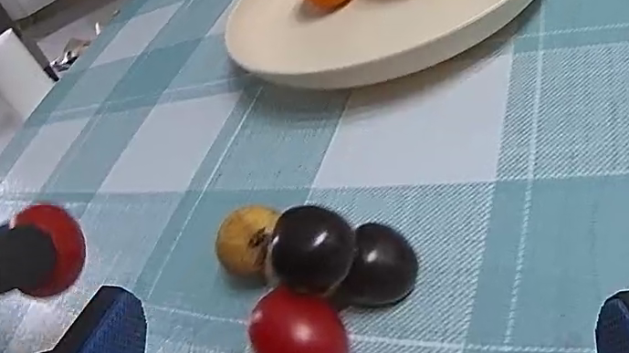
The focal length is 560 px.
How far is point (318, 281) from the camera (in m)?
0.151
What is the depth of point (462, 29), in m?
0.219
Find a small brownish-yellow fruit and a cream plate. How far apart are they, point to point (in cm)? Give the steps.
Small brownish-yellow fruit: at (244, 238), depth ≈ 18.6 cm
Cream plate: at (308, 51), depth ≈ 30.1 cm
Offset across the image ≈ 8.3 cm
Depth offset = 30.1 − 18.6 = 11.5 cm
Straight-line distance = √(offset across the image² + depth offset²) = √(8.3² + 11.5²) = 14.2 cm
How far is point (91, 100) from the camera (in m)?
0.398
